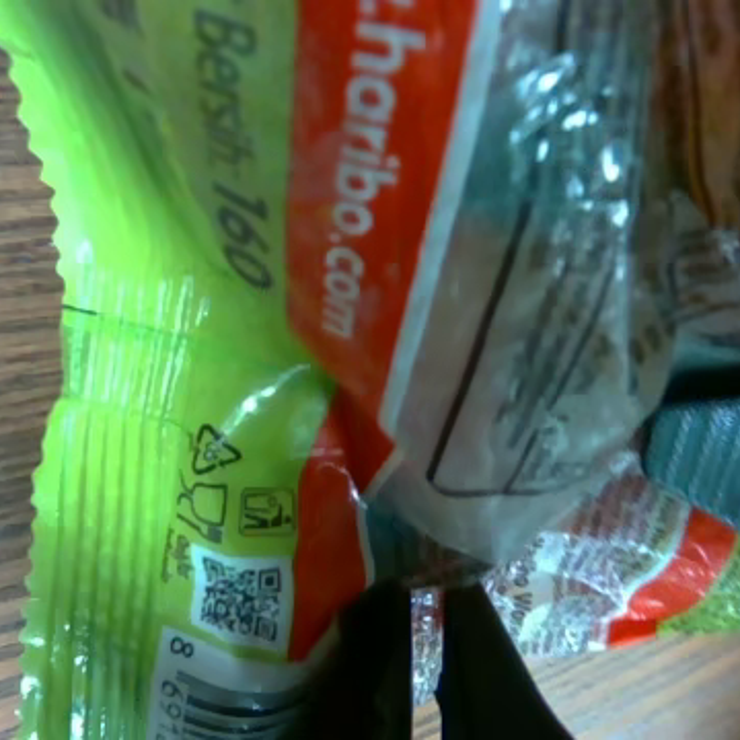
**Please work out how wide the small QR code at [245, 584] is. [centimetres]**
Around 1.2 centimetres across.

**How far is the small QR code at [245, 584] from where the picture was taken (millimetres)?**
Close to 79 millimetres.

